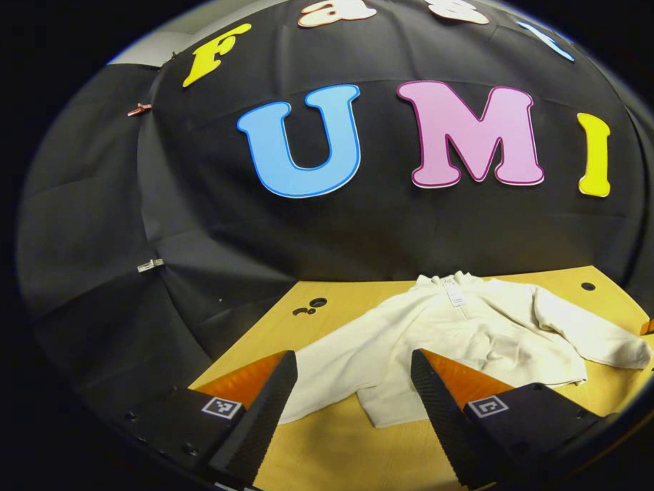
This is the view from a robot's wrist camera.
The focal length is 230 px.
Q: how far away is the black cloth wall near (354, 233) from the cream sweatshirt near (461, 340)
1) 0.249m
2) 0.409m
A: 2
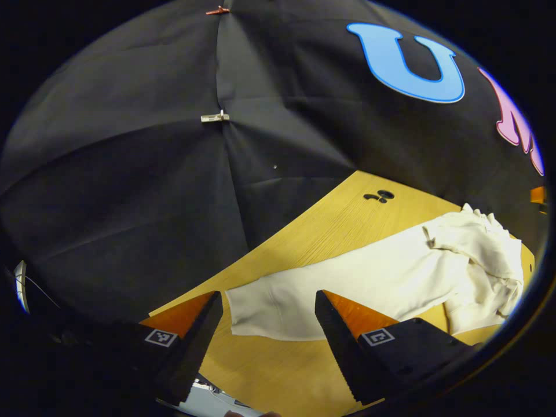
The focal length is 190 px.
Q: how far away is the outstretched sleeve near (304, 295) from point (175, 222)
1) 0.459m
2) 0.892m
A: 1
